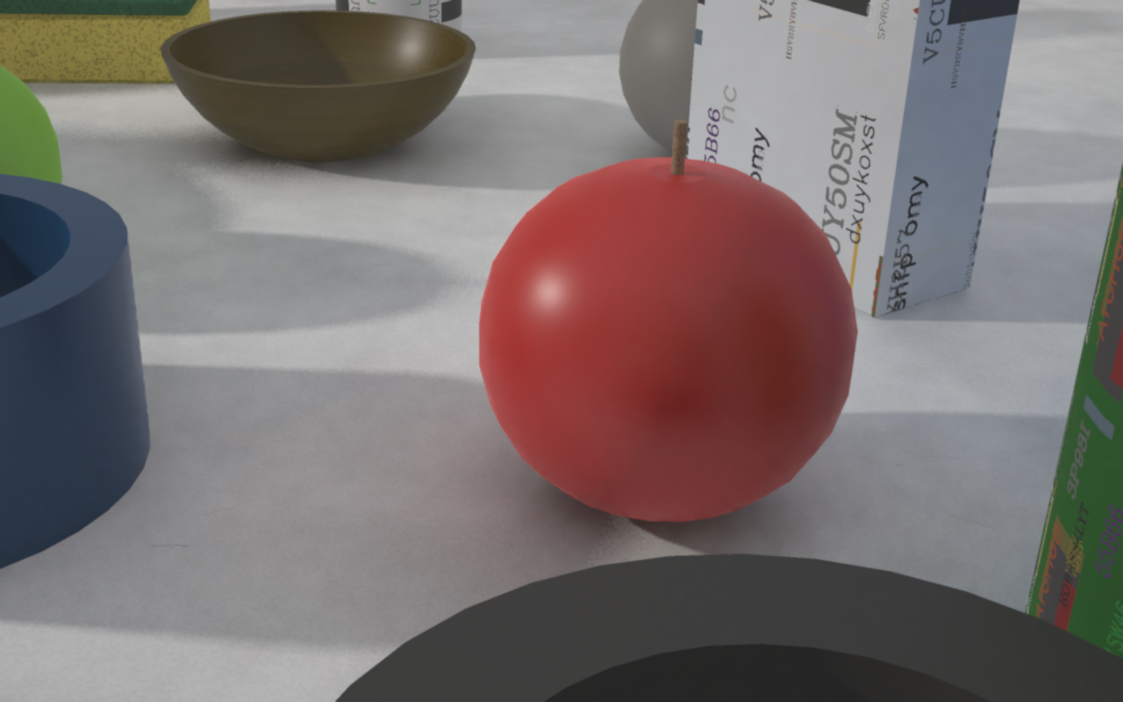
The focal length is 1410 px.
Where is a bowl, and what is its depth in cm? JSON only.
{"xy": [319, 60], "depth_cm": 53.3}
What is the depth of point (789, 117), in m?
0.388
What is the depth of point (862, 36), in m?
0.359
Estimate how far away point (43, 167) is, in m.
0.366
